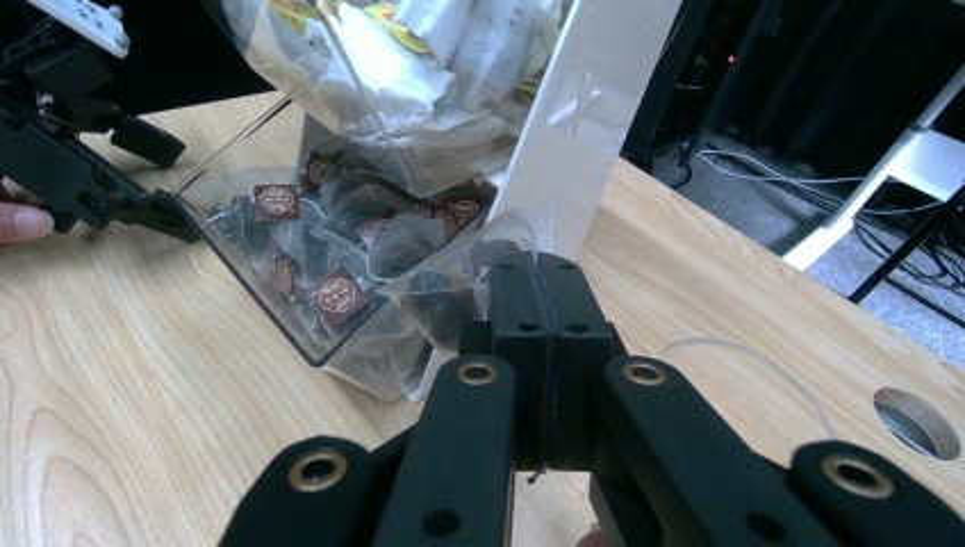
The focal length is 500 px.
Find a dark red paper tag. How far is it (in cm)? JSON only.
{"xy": [340, 299], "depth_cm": 21.1}
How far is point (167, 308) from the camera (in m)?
0.28
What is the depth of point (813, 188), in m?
1.75
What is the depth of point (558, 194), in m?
0.24
